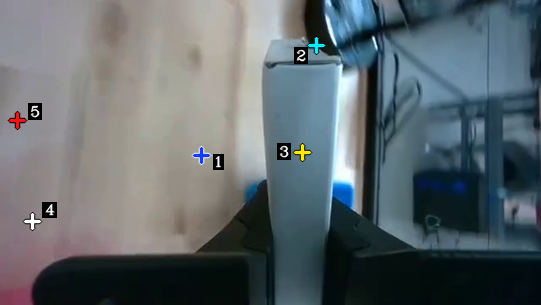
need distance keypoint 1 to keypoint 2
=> approx. 0.20 m
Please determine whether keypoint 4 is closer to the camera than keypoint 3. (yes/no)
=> no
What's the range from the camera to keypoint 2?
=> approx. 0.34 m
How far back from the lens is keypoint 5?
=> approx. 0.17 m
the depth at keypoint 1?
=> approx. 0.25 m
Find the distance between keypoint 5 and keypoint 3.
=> approx. 0.20 m
